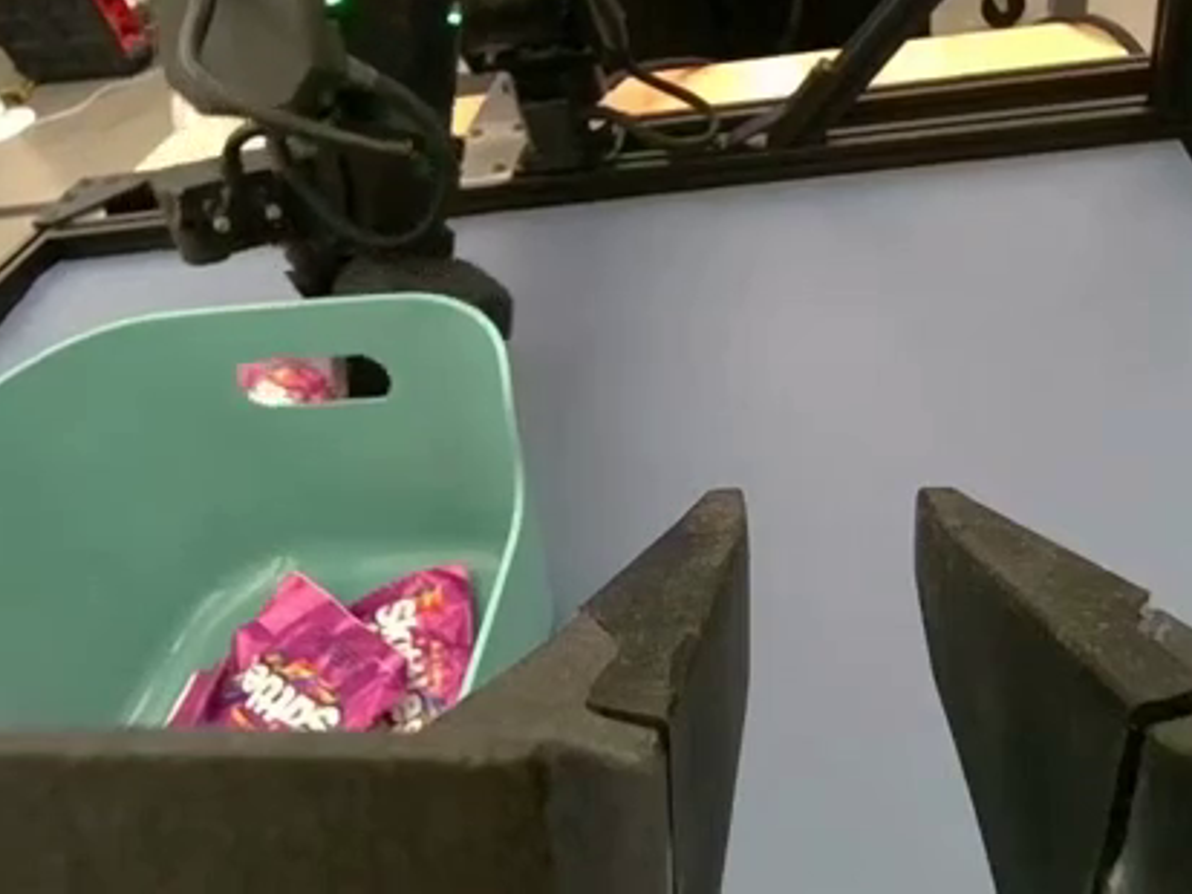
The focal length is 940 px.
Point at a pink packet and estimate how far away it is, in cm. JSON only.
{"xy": [422, 609], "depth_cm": 34.8}
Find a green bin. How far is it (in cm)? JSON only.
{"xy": [50, 572], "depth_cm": 32.2}
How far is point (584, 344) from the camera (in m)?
0.477
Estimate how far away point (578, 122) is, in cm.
56.5
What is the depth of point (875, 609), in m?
0.336
